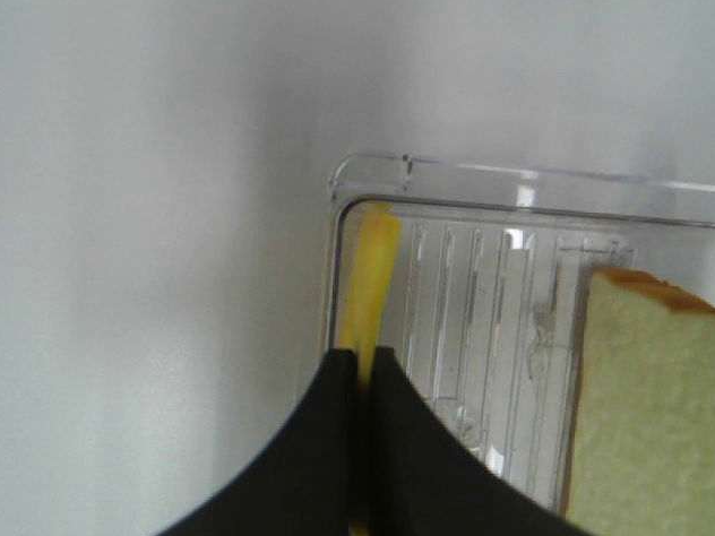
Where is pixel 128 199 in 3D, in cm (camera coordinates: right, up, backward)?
(-7.3, 2.2, -17.9)

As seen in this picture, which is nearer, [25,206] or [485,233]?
[25,206]

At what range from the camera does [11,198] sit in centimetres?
17.2

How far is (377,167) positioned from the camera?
194 mm

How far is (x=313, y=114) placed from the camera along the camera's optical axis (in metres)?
0.186

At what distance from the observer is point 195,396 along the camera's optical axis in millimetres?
193

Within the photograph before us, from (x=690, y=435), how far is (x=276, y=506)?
0.149 m

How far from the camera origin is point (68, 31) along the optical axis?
0.167 metres

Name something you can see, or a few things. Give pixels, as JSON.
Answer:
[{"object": "cheese slice", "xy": [377, 261]}, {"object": "clear tray", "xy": [471, 172]}]

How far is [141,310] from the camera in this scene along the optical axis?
185 millimetres

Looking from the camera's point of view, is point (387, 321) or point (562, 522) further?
point (387, 321)

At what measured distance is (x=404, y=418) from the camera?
0.089m

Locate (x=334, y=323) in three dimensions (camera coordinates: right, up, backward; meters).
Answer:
(-0.008, -0.020, -0.199)

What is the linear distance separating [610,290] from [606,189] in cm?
4.0

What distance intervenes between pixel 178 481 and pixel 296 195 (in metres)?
0.106

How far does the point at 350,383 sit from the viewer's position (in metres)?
0.101

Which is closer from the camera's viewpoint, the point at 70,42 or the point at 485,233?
the point at 70,42

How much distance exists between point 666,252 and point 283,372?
15.6 cm
